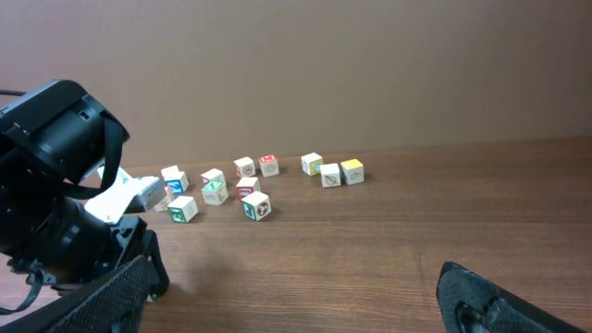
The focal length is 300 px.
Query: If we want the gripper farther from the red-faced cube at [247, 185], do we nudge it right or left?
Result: Right
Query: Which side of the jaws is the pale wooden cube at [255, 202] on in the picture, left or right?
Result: Left
